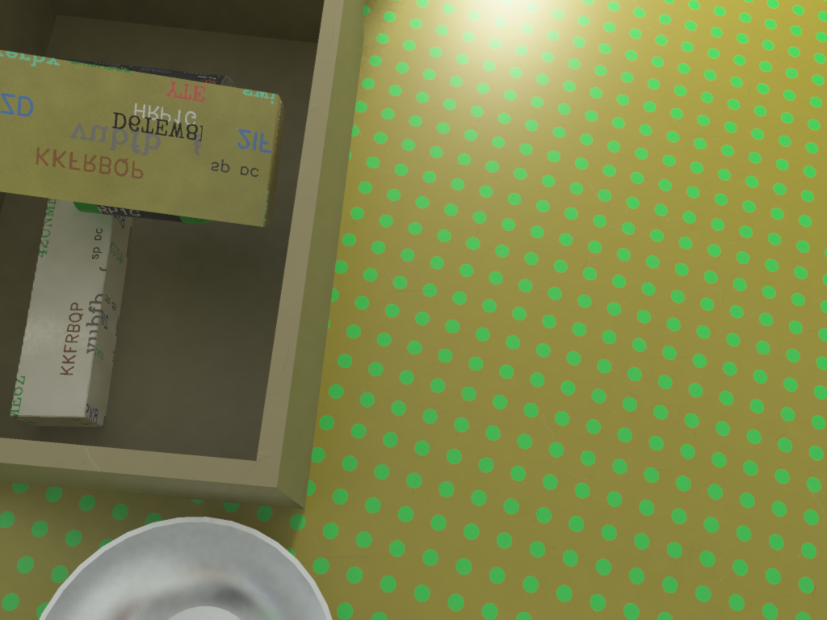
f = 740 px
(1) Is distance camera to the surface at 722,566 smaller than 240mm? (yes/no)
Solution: No.
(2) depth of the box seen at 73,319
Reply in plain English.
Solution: The camera is separated from the box seen at 73,319 by 488mm.
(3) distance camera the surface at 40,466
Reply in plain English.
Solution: In camera coordinates, the surface at 40,466 has a depth of 335mm.
